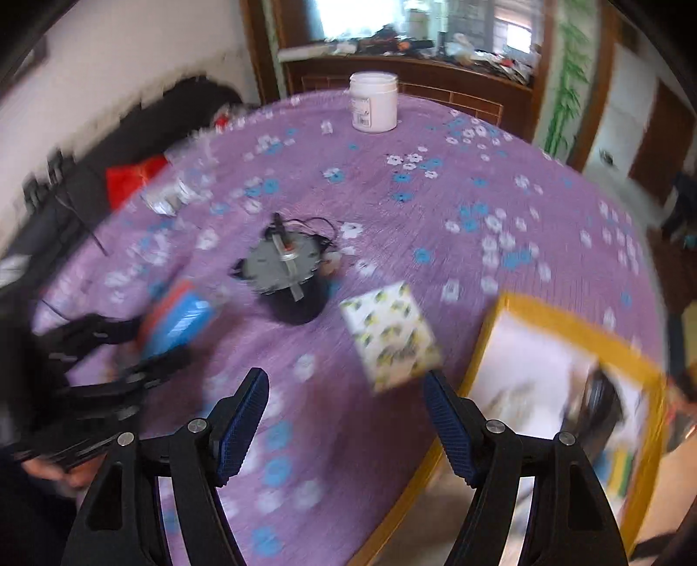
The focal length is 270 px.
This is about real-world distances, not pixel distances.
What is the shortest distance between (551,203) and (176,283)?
521 millimetres

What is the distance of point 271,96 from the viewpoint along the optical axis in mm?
1293

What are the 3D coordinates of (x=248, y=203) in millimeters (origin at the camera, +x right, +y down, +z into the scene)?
(-119, -120, 302)

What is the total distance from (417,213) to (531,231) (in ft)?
0.50

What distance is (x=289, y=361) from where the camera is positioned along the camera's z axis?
0.661 ft

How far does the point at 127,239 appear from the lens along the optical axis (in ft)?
1.03

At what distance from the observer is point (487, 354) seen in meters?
0.19

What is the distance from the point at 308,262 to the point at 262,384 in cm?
10.2

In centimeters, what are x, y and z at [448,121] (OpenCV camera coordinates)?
(21.2, -36.5, 42.4)

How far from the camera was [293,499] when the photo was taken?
144 mm

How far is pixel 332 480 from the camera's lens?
151 millimetres

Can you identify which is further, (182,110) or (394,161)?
(182,110)

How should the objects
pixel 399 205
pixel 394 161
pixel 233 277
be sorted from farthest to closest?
pixel 394 161, pixel 399 205, pixel 233 277

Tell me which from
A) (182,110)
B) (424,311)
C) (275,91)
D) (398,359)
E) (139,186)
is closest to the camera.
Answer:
(398,359)

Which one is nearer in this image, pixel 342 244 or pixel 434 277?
pixel 434 277

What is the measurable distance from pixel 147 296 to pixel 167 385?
11.7 centimetres

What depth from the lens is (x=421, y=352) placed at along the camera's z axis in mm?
173

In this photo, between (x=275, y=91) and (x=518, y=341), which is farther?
(x=275, y=91)

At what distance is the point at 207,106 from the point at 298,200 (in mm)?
1310

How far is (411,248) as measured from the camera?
0.26m

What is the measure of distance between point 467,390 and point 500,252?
0.17 metres

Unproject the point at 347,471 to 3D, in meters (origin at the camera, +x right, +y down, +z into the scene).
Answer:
(0.002, 0.115, 0.154)

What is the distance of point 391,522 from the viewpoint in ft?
0.36
